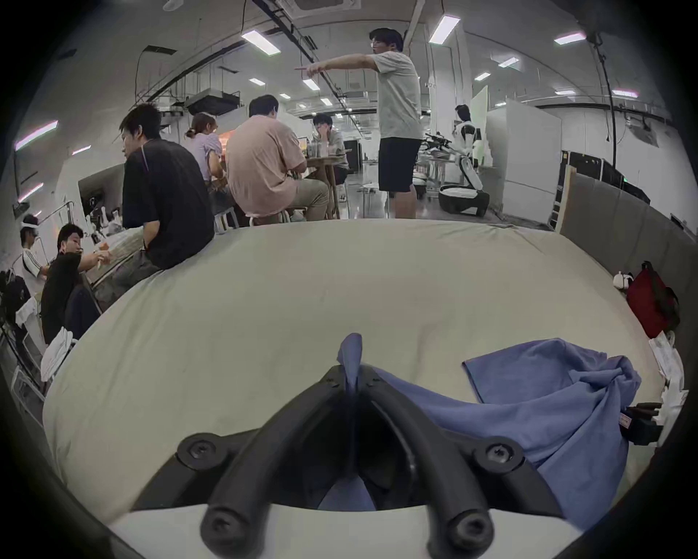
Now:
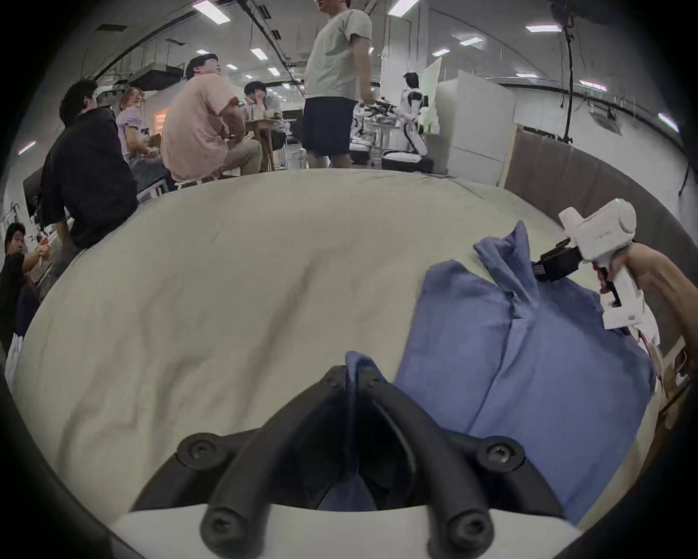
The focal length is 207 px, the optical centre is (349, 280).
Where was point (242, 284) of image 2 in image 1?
[368, 355]
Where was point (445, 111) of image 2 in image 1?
[497, 142]
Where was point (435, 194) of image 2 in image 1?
[503, 254]
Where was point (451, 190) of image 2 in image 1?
[515, 244]
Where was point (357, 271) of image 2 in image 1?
[454, 346]
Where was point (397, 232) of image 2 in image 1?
[479, 305]
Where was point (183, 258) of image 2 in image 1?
[298, 319]
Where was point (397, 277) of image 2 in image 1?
[483, 352]
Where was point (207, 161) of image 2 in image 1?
[279, 197]
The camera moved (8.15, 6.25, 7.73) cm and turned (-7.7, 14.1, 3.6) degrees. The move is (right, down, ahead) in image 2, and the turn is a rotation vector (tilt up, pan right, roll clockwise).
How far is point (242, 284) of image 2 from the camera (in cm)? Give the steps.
Same point in image 1: (368, 355)
Lens distortion: too large to triangulate
Depth ≈ 21.2 cm
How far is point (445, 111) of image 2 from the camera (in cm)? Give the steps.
Same point in image 1: (497, 142)
Lens distortion: too large to triangulate
Depth ≈ 217.2 cm
